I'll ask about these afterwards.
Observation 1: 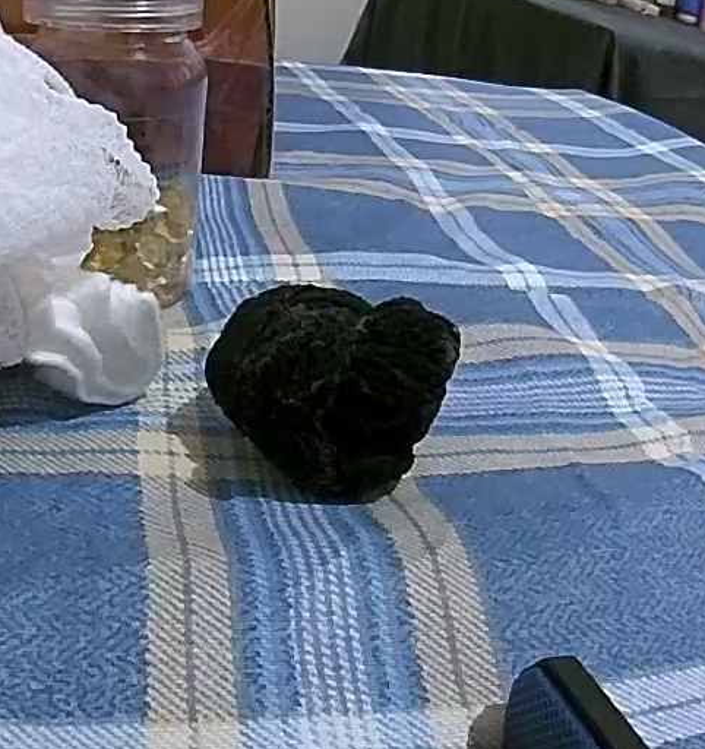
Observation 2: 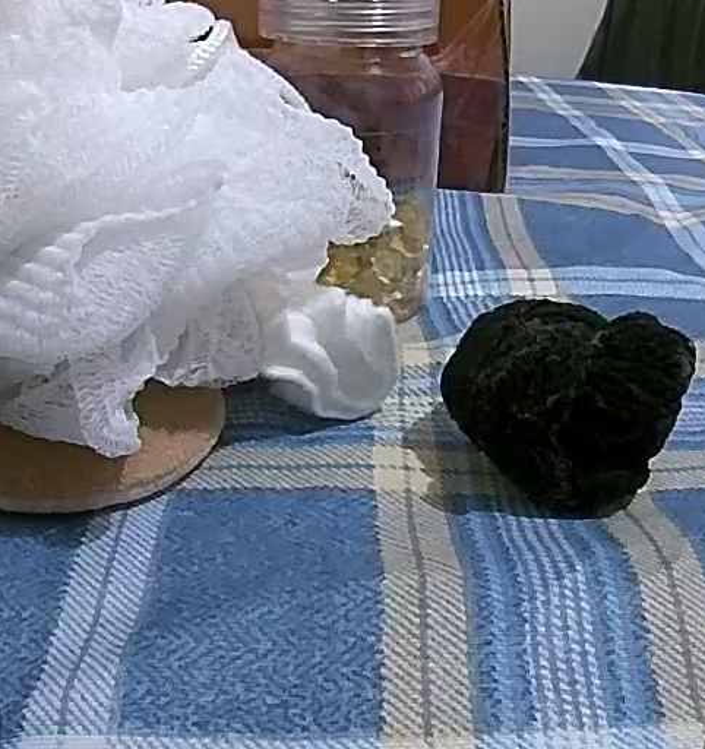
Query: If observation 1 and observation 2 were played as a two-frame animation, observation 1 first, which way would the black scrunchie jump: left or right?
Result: right
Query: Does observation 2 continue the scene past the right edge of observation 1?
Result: no
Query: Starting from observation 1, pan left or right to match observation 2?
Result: left
